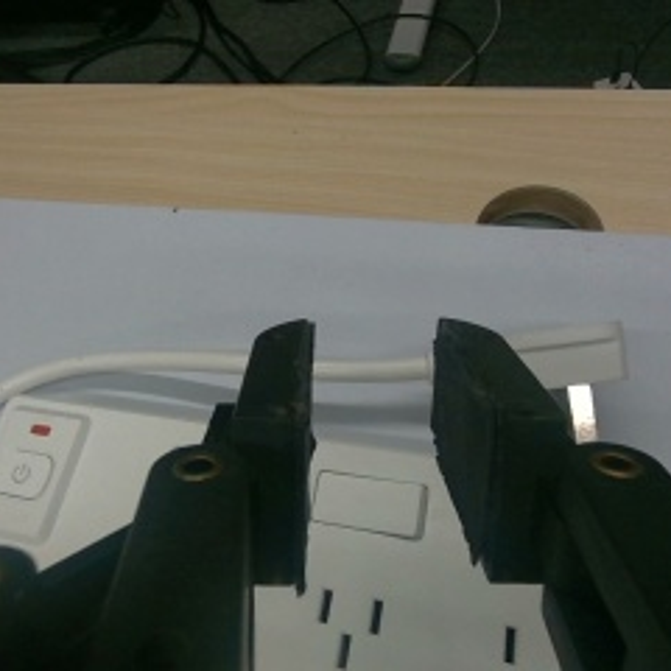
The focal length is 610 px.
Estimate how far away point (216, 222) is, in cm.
24.8
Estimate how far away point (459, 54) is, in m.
1.144
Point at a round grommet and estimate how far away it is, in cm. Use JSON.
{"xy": [540, 211], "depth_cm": 24.8}
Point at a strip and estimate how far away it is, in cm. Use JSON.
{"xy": [373, 507], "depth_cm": 15.8}
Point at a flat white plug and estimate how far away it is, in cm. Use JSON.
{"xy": [585, 350], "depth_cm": 15.8}
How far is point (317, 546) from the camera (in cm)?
15.6
